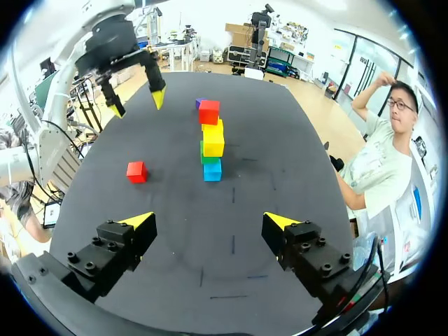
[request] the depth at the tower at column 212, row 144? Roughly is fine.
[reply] About 8 inches
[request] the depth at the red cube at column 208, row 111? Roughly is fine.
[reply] About 9 inches
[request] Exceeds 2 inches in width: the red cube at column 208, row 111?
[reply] No
